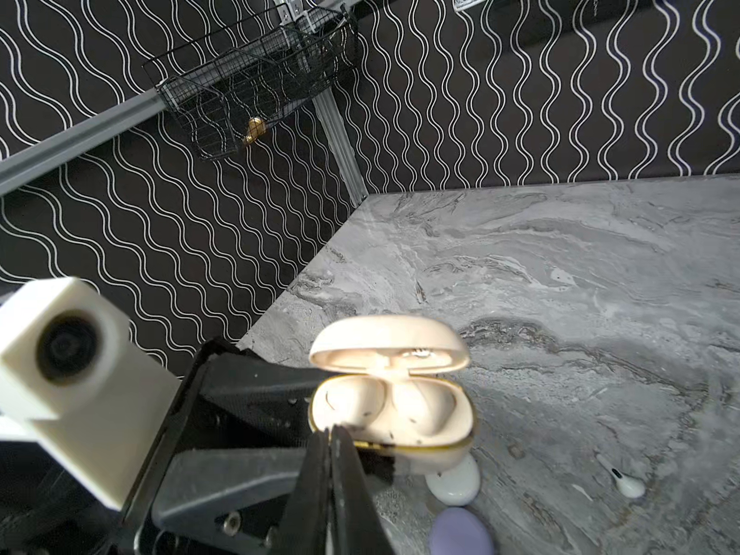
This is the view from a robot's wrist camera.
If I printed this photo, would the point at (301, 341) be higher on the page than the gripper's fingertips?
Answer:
yes
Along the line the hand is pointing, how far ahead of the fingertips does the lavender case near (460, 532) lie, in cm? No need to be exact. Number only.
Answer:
7
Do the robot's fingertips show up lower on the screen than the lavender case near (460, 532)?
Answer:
no
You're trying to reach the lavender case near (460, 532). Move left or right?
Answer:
right
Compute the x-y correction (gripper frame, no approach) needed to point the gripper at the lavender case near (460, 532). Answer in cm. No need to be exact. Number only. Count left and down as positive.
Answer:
[-11, 21]
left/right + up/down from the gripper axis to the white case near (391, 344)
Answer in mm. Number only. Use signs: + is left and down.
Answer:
[-20, -25]
